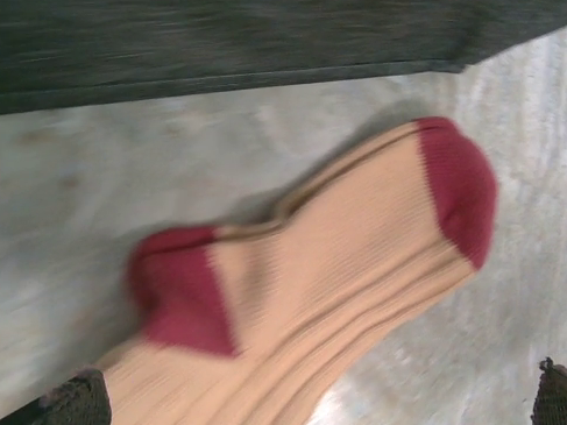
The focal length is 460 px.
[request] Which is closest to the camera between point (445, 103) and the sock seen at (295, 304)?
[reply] the sock seen at (295, 304)
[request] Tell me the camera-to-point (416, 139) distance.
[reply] ~0.212 m
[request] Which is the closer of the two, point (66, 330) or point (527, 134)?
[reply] point (66, 330)
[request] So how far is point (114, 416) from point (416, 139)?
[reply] ~0.166 m
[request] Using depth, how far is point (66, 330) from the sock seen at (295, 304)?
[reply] ~0.081 m
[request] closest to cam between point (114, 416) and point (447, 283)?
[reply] point (114, 416)
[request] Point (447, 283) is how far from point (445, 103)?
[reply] ~0.099 m
